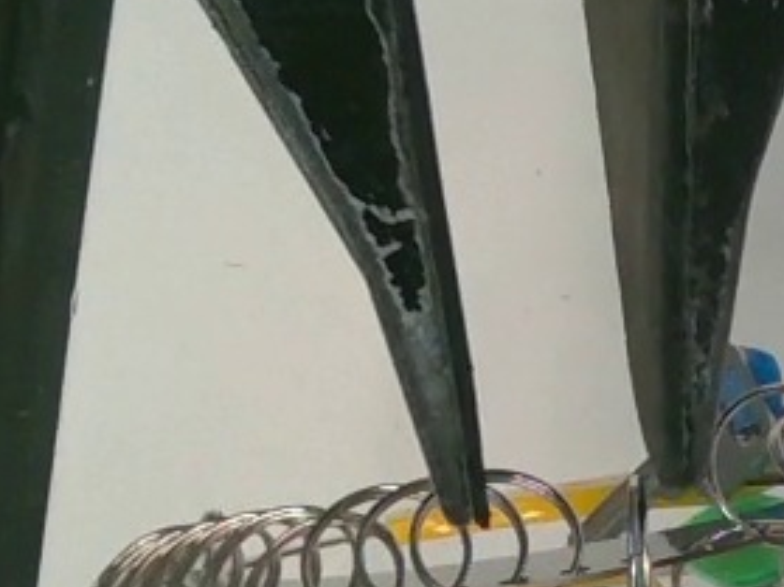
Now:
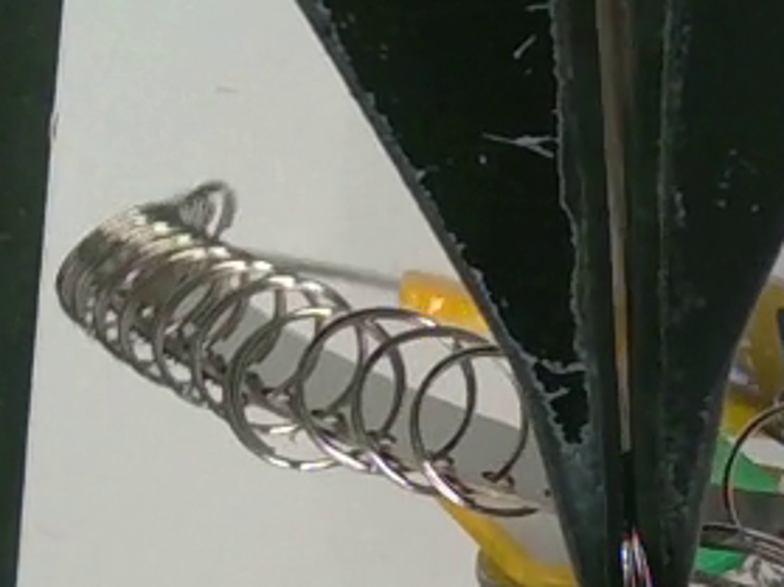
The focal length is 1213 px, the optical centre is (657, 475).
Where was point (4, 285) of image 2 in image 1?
[21, 459]
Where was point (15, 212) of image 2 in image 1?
[35, 390]
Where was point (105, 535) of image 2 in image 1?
out of view
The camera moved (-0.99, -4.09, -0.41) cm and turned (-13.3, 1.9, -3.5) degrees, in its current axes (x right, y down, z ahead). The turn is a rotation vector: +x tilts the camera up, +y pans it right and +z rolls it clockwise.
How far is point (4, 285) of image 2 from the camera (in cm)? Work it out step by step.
Match in image 1: (21, 459)
Lens distortion: small
Corrected for the turn = (21, 459) rotated by (13.3, -1.9, 3.5) degrees = (-44, 125)
Disparity in y = 125 - 285 = -160 px
Pixels from centre = 125 - 475 = -350 px
Depth = (focal length * move down - pixels from centre * move ahead) / disparity = (1213 * (-4.09) - (-350) * (-0.41)) / (-160) = (-4961.17 - 143.5) / (-160) = -5104.67 / (-160) = 31.9 cm
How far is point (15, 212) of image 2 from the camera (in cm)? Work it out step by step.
Match in image 1: (35, 390)
Lens distortion: small
Corrected for the turn = (35, 390) rotated by (13.3, -1.9, 3.5) degrees = (-33, 50)
Disparity in y = 50 - 212 = -162 px
Pixels from centre = 50 - 475 = -425 px
Depth = (focal length * move down - pixels from centre * move ahead) / disparity = (1213 * (-4.09) - (-425) * (-0.41)) / (-162) = (-4961.17 - 174.25) / (-162) = -5135.42 / (-162) = 31.7 cm
